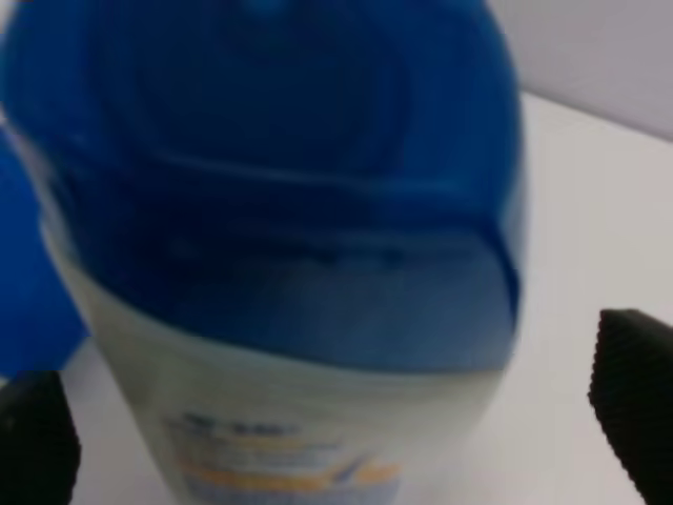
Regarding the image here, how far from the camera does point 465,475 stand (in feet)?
0.716

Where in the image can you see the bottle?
(284,211)

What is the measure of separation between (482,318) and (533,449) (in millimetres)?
51

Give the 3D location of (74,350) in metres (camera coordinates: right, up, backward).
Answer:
(-0.087, -0.032, -0.213)

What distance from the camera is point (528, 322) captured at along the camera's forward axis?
0.861 ft

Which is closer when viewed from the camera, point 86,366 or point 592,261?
point 86,366

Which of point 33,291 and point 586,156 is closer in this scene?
point 33,291

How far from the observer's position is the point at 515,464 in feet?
0.735

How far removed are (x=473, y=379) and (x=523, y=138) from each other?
0.143 meters

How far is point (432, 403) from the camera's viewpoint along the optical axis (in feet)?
0.739

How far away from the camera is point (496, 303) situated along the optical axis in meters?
0.255

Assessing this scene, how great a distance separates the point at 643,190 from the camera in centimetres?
32.6

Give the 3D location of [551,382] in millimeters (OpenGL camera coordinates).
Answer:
(82, -49, -248)

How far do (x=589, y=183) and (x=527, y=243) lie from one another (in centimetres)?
5.9

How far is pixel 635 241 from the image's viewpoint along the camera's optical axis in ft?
0.996

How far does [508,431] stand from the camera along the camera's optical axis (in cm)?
23.1

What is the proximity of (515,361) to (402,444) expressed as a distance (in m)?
0.063
